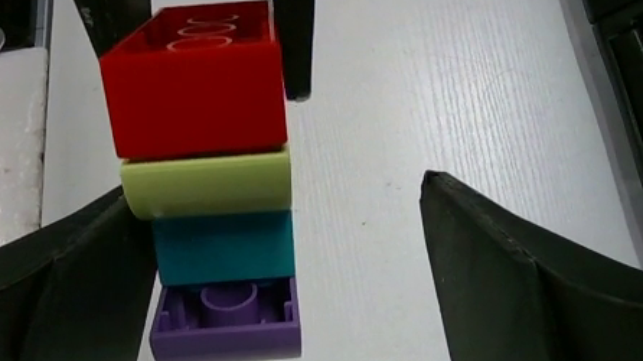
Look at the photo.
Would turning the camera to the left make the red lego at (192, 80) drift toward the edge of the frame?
No.
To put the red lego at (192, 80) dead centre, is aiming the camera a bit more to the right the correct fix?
No.
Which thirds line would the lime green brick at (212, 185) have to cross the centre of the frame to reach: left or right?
Right.
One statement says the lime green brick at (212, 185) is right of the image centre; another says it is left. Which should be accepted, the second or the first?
The second.
